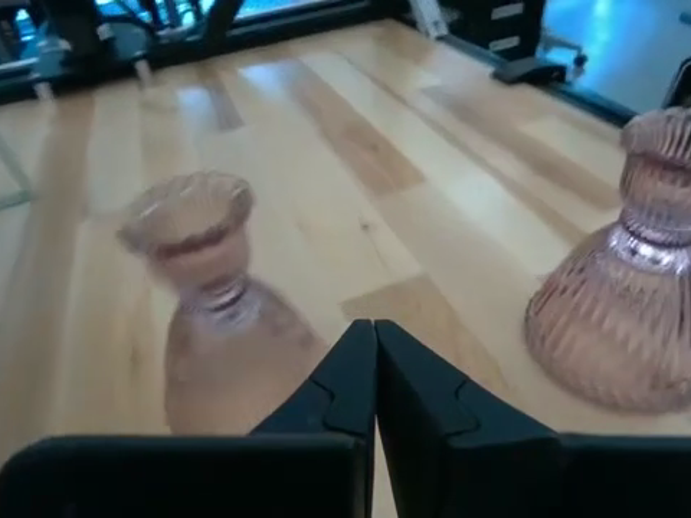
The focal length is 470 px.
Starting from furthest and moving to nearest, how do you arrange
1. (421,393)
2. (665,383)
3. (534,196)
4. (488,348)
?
(534,196), (488,348), (665,383), (421,393)

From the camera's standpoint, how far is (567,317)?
179mm

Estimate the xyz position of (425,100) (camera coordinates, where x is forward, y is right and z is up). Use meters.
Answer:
(0.397, 0.067, 0.135)

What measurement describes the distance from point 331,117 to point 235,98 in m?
0.116

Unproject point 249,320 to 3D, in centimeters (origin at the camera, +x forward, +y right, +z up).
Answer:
(15.8, -3.3, -2.1)

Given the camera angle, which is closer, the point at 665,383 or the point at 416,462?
the point at 416,462

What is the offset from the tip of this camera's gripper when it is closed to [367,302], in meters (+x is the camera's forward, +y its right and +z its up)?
(0.117, 0.004, -0.001)

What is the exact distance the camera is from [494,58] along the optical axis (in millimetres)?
452

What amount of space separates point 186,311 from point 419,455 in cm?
10.6

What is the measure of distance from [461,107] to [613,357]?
0.263 meters

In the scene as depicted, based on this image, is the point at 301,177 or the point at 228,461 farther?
the point at 301,177

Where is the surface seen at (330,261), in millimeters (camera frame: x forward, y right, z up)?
(253, -8, -1)

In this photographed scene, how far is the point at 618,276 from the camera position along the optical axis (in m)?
0.166

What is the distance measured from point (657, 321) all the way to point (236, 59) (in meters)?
0.514

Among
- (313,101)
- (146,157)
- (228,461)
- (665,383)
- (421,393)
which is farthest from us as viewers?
(313,101)

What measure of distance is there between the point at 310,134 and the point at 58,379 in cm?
24.6

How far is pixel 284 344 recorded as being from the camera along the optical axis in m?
0.168

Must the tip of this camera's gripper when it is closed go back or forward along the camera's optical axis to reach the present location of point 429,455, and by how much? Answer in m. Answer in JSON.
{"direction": "back", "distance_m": 0.045}

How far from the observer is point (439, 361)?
82 mm

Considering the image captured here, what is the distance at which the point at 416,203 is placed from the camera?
285 millimetres

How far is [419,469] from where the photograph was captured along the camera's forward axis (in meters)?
0.069

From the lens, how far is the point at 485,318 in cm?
21.1

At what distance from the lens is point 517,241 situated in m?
0.250

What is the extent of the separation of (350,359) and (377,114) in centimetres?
33.6

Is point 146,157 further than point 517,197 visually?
Yes

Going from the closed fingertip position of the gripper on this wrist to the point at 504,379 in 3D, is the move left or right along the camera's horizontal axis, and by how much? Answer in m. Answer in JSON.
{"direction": "right", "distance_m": 0.056}

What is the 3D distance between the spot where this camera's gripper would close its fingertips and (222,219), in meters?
0.056
